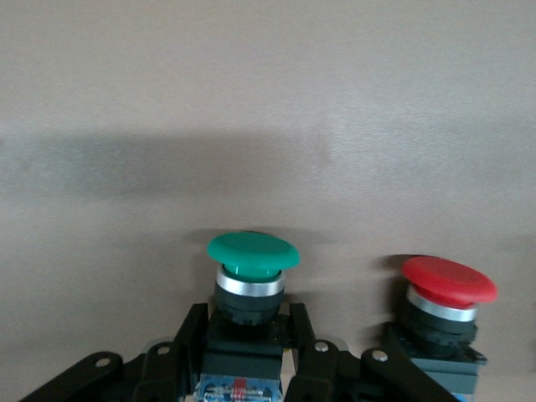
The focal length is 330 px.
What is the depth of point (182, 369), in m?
0.115
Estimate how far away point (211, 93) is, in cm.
14.9
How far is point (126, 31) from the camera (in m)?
0.144
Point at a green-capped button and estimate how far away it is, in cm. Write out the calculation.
Position in the image: (254, 255)
Endpoints: (211, 256), (299, 256)
Apparent size = 299 − 211 = 88 px
Physical size ≈ 3.6 cm
Depth = focal length × physical size ÷ apparent size = 330 × 3.6 ÷ 88 = 13.5 cm
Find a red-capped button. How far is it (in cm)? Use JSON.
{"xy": [449, 284], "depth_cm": 13.4}
